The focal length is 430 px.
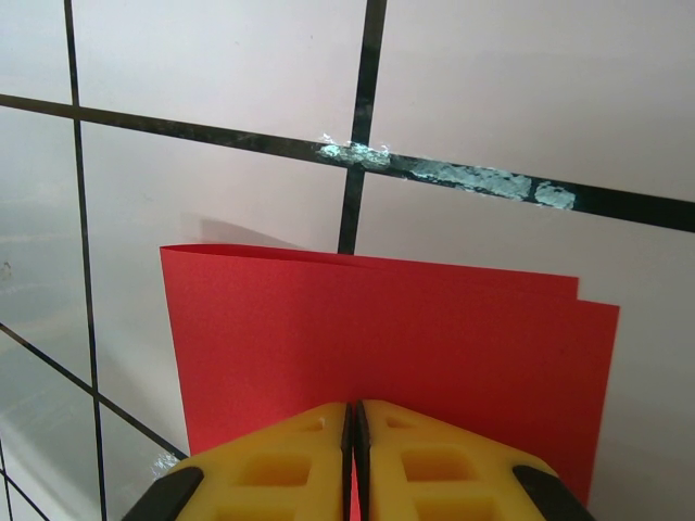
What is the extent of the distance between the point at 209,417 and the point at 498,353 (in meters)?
0.08

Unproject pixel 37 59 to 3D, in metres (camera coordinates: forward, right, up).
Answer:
(0.134, -0.098, 0.065)

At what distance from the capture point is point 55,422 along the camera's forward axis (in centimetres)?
18.5

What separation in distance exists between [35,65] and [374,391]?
0.480 feet

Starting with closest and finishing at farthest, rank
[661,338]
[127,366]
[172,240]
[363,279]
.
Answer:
[661,338] < [363,279] < [172,240] < [127,366]

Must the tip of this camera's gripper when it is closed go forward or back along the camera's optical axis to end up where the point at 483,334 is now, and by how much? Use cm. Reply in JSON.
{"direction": "back", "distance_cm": 2.0}

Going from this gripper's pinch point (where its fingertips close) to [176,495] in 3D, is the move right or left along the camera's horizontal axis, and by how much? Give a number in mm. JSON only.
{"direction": "left", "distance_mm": 25}

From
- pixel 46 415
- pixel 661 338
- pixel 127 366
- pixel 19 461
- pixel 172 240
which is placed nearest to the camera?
pixel 661 338

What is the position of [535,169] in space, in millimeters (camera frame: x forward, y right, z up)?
(66, 29, 15)

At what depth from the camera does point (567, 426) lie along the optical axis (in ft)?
0.23

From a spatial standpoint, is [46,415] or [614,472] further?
[46,415]

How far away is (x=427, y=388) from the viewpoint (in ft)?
0.26

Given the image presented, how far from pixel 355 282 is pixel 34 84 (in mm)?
133

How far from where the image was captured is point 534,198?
0.218 feet

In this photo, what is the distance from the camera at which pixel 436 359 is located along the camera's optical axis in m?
0.08

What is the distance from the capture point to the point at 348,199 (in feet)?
0.28

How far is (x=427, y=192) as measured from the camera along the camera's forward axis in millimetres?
76

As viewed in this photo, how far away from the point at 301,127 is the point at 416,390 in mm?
57

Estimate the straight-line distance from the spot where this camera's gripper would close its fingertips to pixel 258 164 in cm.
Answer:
6.1

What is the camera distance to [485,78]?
0.07m

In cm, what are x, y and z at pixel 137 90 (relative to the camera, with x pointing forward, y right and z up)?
(11.1, -5.5, 4.6)

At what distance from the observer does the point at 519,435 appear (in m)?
0.07

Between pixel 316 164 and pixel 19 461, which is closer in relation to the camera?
pixel 316 164

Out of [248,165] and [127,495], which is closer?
[248,165]

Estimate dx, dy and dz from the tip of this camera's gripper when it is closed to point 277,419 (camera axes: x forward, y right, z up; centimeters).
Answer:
(0.7, -1.8, -0.2)

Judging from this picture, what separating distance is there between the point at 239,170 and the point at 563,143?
0.07m
